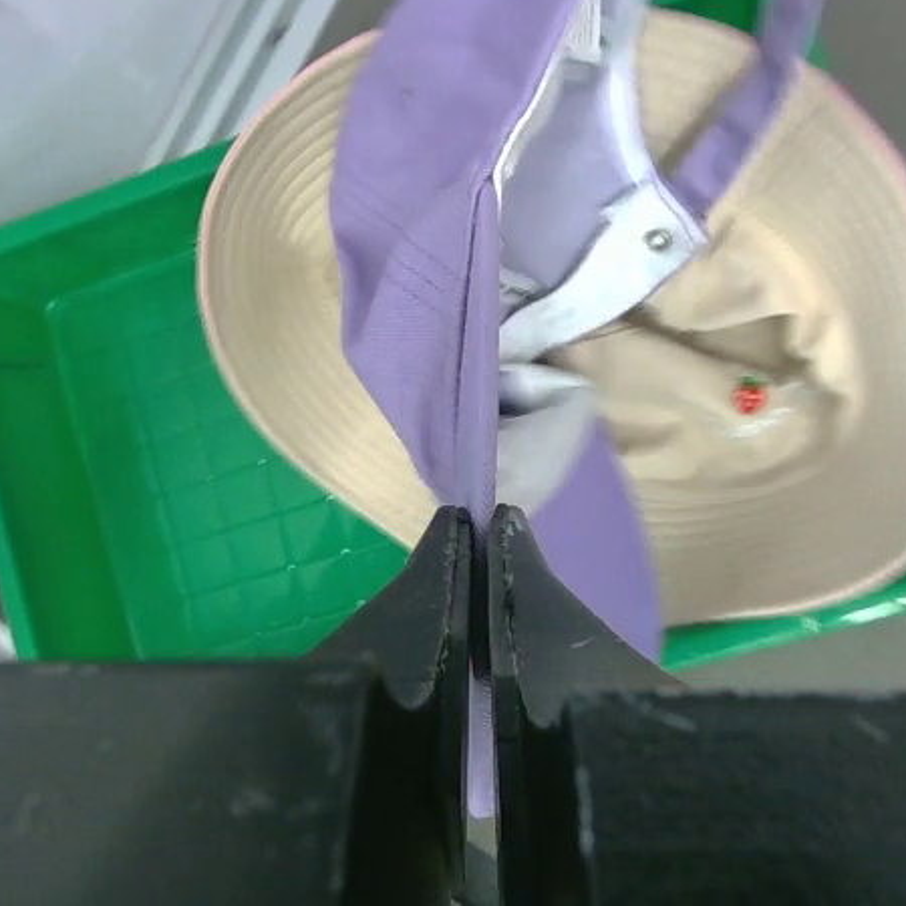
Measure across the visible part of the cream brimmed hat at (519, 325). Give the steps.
Actual size ≈ 26.0 cm
Edges: (265, 433), (903, 162)
Apparent size = √((903 − 265)² + (433 − 162)²) = 693 px
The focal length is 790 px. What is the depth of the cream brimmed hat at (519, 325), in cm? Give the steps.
Depth = focal length × actual size / apparent size = 790 × 26.0 / 693 = 29.6 cm
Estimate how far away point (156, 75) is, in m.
0.42
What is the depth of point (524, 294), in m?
0.27
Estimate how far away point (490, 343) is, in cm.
14.3
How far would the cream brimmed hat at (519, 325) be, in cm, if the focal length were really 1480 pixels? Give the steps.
Depth = focal length × actual size / apparent size = 1480 × 26.0 / 693 = 55.5 cm
